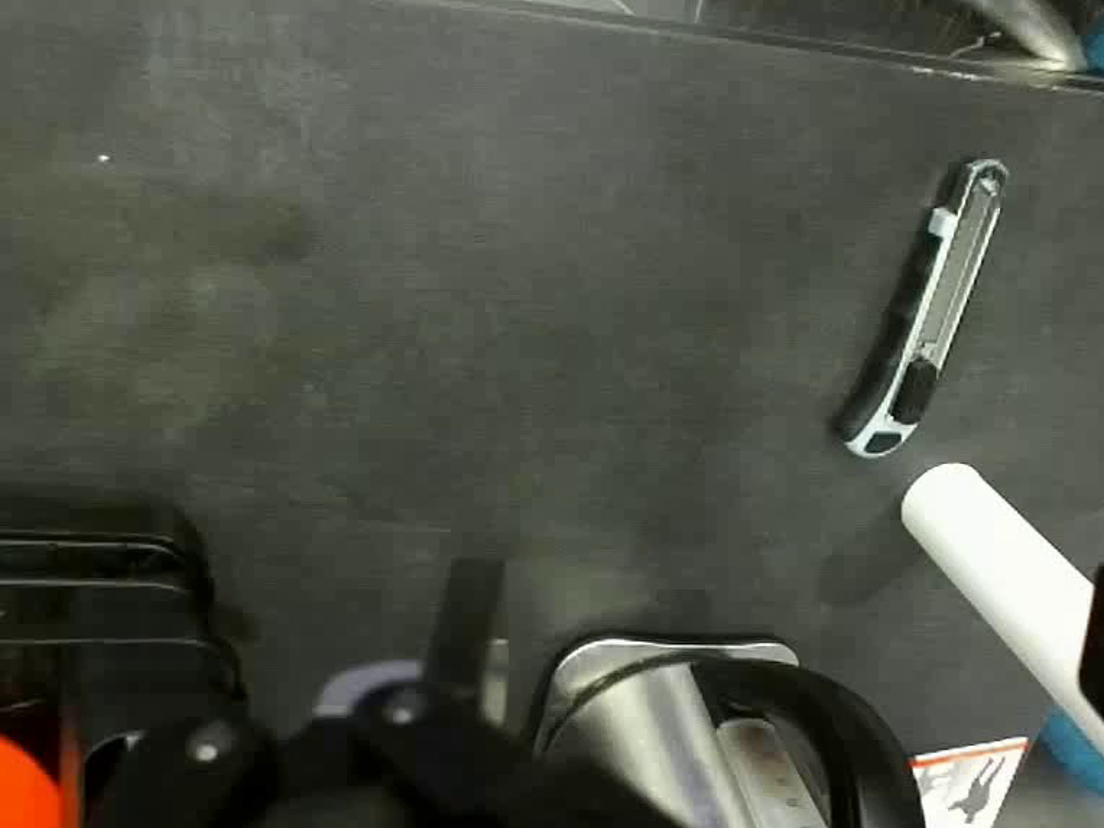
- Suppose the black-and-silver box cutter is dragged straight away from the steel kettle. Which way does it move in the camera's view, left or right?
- right
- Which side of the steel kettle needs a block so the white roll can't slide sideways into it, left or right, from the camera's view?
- right
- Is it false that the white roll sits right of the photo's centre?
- no
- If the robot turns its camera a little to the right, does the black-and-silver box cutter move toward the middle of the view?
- yes
